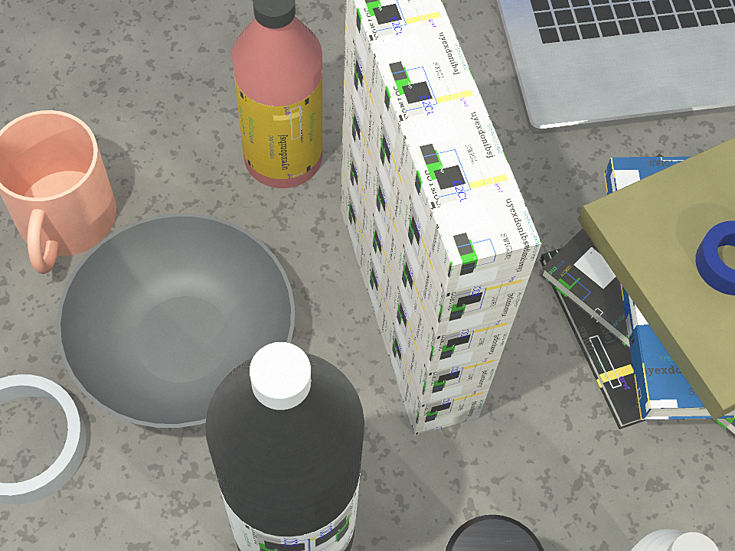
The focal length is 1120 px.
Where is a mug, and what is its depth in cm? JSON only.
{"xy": [49, 170], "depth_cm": 95.0}
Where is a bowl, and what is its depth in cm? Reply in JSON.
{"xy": [170, 315], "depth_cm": 90.0}
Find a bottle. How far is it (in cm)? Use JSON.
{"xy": [279, 96], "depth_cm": 84.4}
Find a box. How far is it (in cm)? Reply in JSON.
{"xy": [429, 208], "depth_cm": 63.0}
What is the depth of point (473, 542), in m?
0.71
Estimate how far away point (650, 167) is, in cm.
92.4
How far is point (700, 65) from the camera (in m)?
1.02
